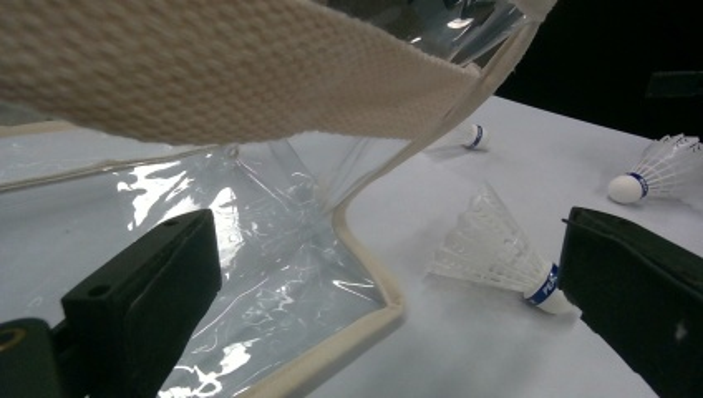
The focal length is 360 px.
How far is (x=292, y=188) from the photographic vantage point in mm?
294

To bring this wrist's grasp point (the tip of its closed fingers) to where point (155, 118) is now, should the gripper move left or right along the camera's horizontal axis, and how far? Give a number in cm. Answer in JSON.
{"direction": "left", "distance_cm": 4.0}

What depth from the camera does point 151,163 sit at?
0.304 m

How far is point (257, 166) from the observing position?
1.045 ft

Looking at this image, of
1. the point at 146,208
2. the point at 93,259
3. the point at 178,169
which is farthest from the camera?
the point at 178,169

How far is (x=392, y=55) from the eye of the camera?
0.075 metres

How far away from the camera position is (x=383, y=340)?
0.585 feet

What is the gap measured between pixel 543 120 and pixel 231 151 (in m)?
0.452

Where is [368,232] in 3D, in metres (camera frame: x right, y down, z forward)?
(0.012, 0.024, 0.254)

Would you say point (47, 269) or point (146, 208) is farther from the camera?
point (146, 208)

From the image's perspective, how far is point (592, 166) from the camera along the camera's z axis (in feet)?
1.319

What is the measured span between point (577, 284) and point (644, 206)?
330 mm

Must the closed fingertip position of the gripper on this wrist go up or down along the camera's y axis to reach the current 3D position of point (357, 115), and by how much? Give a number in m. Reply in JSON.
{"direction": "up", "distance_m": 0.027}

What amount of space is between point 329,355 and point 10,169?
0.945 feet

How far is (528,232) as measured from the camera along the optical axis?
27.5 cm

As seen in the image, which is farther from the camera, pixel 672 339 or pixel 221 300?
pixel 221 300

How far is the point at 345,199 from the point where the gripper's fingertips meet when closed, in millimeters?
94

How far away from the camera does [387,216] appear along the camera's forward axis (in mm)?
275

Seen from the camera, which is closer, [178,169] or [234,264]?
[234,264]

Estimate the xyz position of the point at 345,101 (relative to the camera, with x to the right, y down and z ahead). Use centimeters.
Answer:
(-0.1, -2.1, 7.8)

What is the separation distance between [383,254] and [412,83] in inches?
6.33

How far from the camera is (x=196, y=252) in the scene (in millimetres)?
76

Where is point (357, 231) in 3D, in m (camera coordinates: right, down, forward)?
(0.004, 0.022, 0.254)

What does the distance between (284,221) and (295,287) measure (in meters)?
0.068

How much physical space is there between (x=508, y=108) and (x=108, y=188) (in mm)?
542

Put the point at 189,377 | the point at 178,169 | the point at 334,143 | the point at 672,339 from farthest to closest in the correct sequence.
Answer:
1. the point at 334,143
2. the point at 178,169
3. the point at 189,377
4. the point at 672,339

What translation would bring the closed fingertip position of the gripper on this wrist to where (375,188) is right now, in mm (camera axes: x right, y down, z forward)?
(11, -17, 195)
